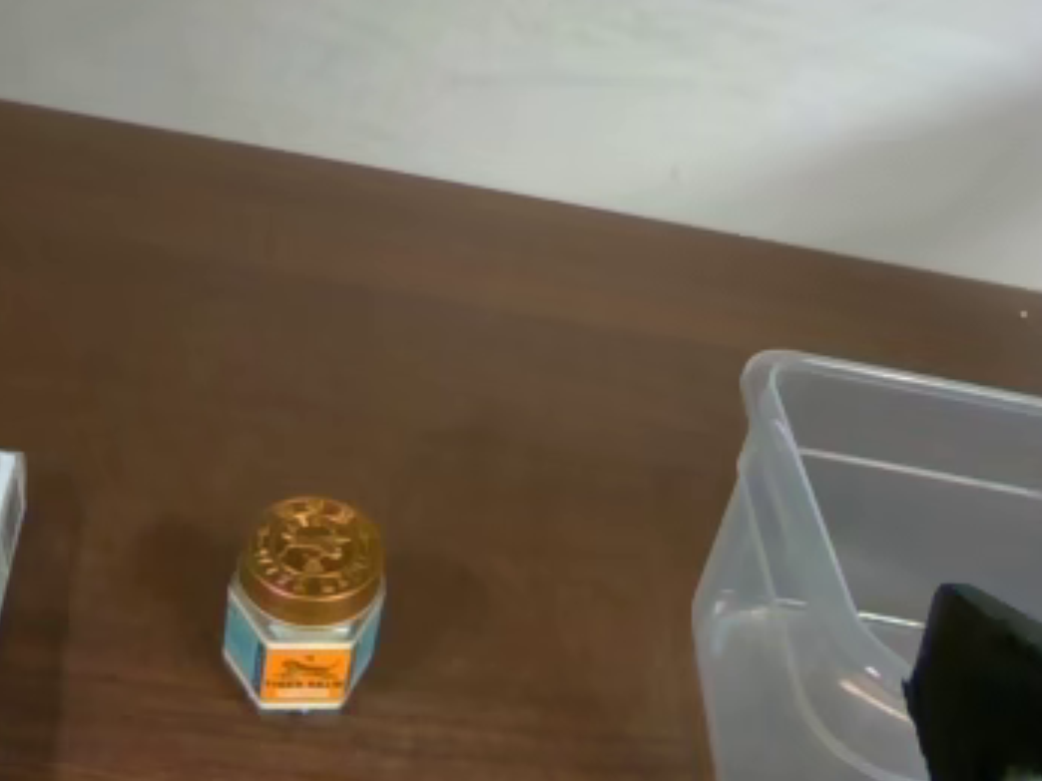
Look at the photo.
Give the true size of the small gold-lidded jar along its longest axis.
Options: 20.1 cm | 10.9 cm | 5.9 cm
5.9 cm
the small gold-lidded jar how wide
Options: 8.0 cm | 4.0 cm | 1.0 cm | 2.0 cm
4.0 cm
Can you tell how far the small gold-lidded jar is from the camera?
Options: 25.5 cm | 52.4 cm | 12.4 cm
25.5 cm
